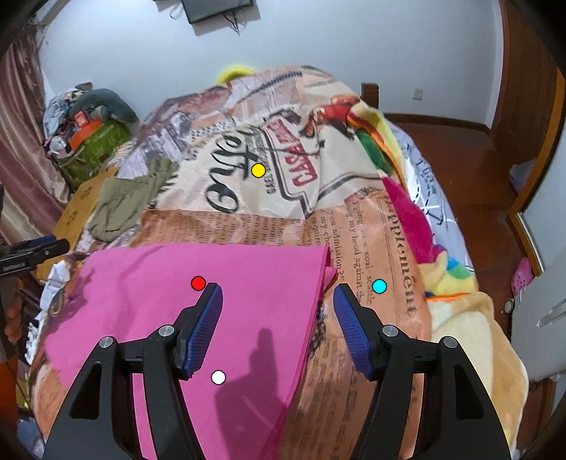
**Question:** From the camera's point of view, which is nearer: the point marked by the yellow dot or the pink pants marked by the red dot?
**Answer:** The pink pants marked by the red dot.

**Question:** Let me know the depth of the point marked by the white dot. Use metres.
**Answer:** About 0.141 m.

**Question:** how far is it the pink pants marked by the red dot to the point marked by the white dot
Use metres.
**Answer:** About 0.098 m.

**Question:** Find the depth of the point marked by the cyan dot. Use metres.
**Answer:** About 0.193 m.

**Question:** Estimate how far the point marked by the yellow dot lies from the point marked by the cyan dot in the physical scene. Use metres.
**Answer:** About 0.236 m.

